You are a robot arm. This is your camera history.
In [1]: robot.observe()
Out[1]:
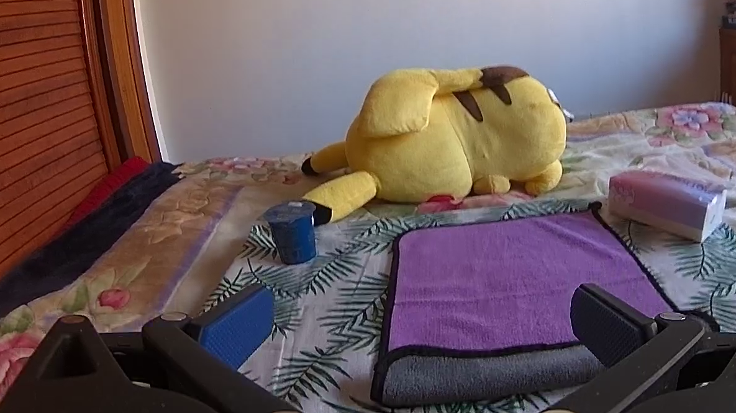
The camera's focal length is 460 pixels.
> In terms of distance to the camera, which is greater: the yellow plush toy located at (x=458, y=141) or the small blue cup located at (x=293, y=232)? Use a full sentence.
Between the yellow plush toy located at (x=458, y=141) and the small blue cup located at (x=293, y=232), the object deeper in the scene is the yellow plush toy.
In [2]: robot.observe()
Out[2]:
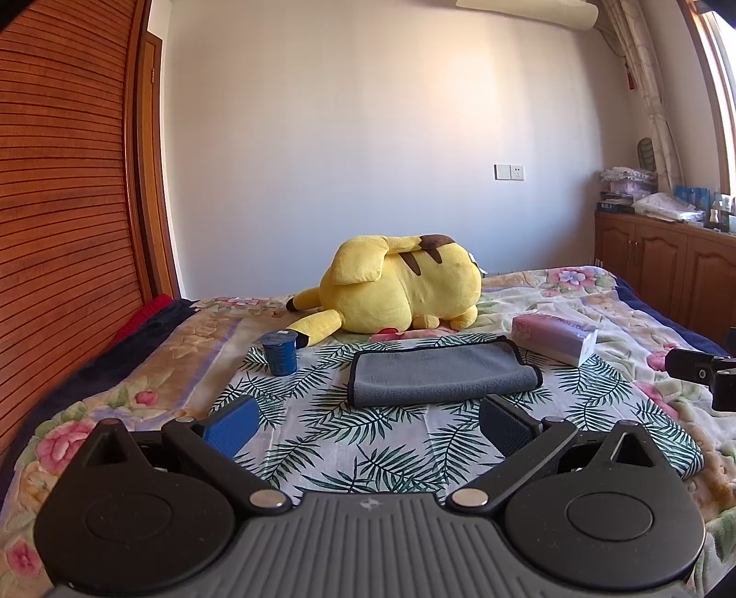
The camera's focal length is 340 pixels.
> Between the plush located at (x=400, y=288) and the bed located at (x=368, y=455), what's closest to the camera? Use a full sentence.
Weighing the plush located at (x=400, y=288) against the bed located at (x=368, y=455) for camera distance, the nearer is the bed.
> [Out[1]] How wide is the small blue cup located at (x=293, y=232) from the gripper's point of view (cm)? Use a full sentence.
The small blue cup located at (x=293, y=232) has a width of 5.5 cm.
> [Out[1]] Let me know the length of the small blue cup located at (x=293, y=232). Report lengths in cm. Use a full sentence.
The estimated length of the small blue cup located at (x=293, y=232) is 8.1 cm.
